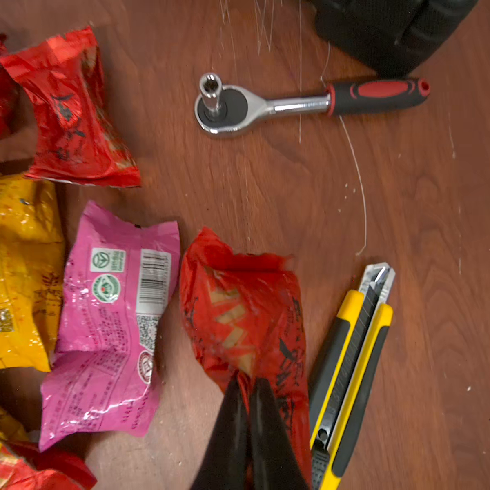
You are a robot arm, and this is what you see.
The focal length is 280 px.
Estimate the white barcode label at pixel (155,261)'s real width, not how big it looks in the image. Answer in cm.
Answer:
1.5 cm
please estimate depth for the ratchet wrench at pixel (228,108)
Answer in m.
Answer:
0.165 m
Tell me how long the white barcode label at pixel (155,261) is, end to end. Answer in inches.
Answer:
1.3 in
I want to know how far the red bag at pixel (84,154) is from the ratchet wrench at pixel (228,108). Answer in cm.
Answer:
8.7 cm
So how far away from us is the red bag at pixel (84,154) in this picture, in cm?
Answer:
15.7 cm
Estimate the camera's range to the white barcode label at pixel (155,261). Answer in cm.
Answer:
14.9 cm
